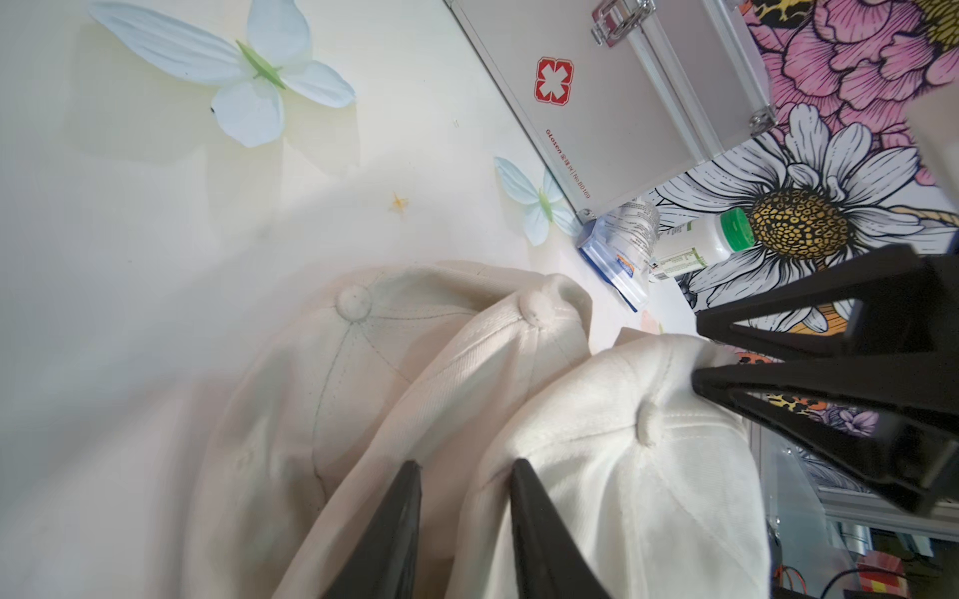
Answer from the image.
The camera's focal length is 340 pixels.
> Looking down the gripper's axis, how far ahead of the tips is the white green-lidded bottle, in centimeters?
Around 27.0 cm to go.
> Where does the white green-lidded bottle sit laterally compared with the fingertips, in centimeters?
Looks like 23.8 cm right.
